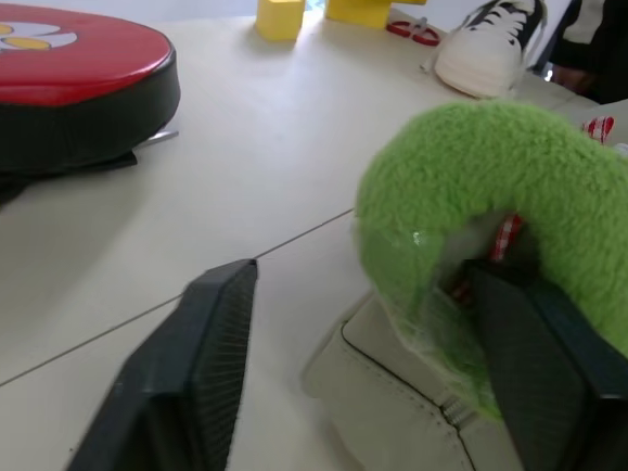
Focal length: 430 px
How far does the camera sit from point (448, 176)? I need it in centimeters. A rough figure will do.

9 centimeters or so.

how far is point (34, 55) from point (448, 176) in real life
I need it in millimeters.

Roughly 263 millimeters.

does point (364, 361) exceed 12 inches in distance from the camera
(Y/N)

N

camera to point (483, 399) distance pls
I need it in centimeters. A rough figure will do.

It's 9 centimeters away.

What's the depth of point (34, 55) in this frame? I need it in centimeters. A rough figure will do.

It's roughly 25 centimeters from the lens.

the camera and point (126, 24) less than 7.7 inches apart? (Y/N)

N

